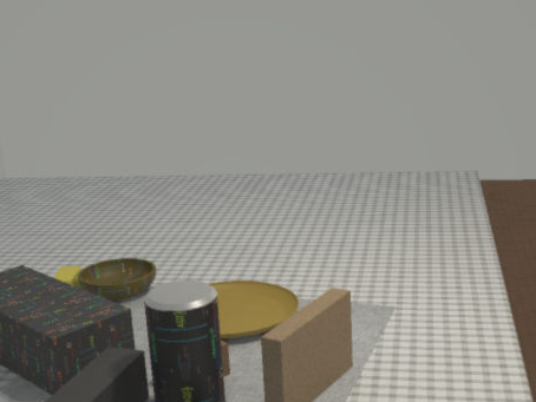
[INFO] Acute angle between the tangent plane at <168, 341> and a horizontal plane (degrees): 90
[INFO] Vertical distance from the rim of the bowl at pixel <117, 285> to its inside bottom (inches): 1.0
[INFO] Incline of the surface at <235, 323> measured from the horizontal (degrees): 0
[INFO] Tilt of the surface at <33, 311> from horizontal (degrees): 0
